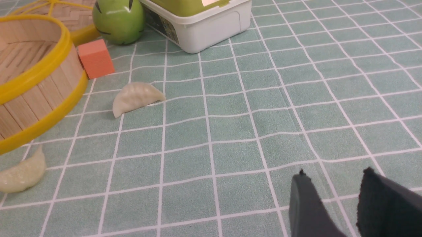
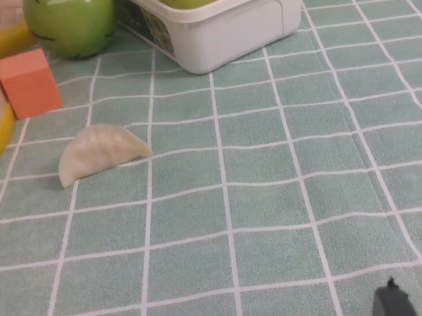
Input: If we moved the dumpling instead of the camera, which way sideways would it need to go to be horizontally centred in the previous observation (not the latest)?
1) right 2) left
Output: 1) right
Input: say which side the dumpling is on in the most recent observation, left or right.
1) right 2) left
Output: 2) left
